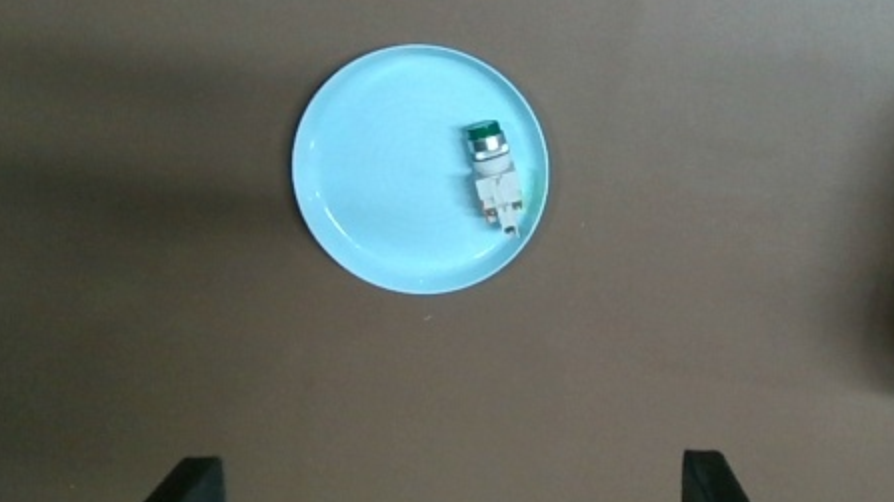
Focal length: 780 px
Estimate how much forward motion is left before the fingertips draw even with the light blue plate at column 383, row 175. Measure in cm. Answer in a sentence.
The remaining forward travel before the fingers are even with the light blue plate at column 383, row 175 is 41.1 centimetres.
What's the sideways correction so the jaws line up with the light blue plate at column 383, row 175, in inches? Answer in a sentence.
Lining my fingers up with the light blue plate at column 383, row 175 takes a sideways move of 3.2 inches to the left.
